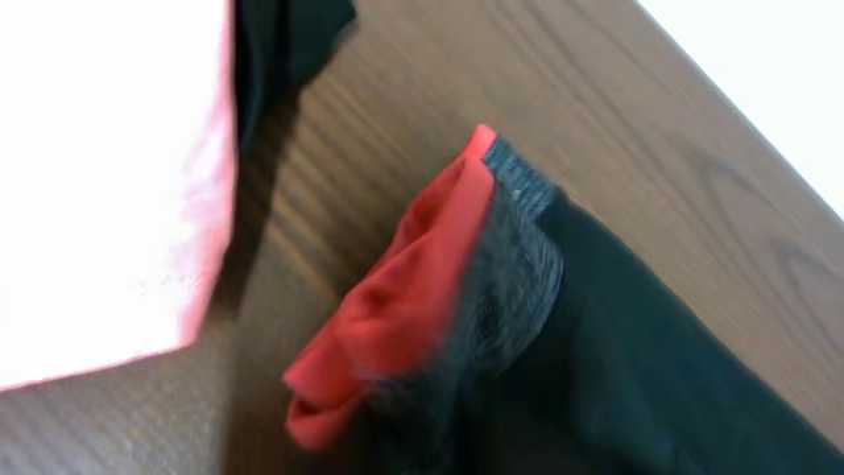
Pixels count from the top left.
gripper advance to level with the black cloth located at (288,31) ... 9.8 cm.
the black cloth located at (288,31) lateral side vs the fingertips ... Left.
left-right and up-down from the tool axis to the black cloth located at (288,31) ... Left 4.8 cm, up 7.2 cm.
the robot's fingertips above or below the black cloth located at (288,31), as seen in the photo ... Below.
